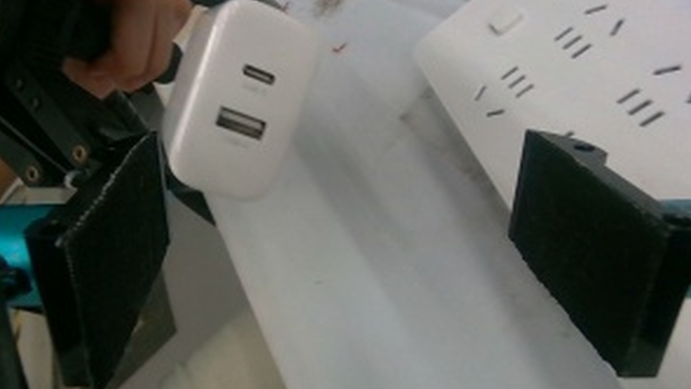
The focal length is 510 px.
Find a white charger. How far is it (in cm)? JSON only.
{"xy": [249, 62], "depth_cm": 12.1}
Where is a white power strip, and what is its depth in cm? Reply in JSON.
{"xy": [568, 57], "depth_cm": 20.4}
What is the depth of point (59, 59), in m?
0.187
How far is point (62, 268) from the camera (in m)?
0.073
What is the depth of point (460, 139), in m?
0.258
